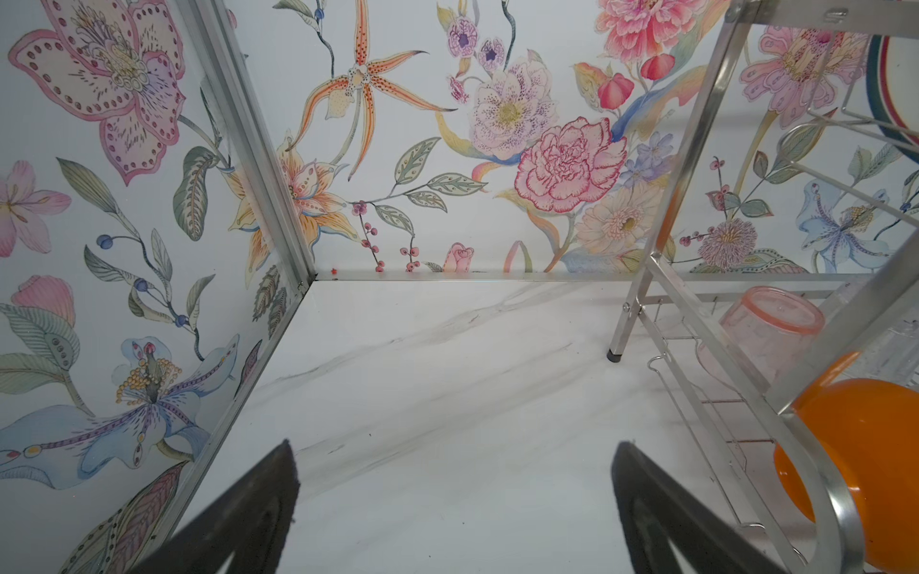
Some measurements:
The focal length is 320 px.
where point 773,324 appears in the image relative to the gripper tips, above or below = above
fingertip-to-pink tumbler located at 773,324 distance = 0.332 meters
